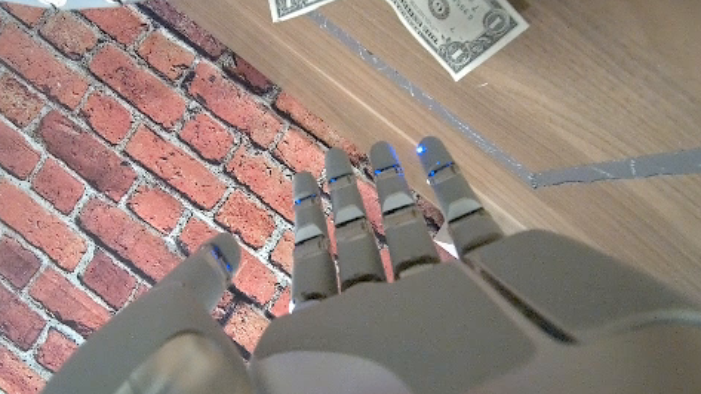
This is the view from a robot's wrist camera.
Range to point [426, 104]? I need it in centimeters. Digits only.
31.4

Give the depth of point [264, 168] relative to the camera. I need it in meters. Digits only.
0.531

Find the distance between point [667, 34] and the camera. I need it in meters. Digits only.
0.159

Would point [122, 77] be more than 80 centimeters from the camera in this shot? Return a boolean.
False

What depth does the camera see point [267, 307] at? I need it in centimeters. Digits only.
51.8

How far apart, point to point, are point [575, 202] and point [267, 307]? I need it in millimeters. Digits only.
414

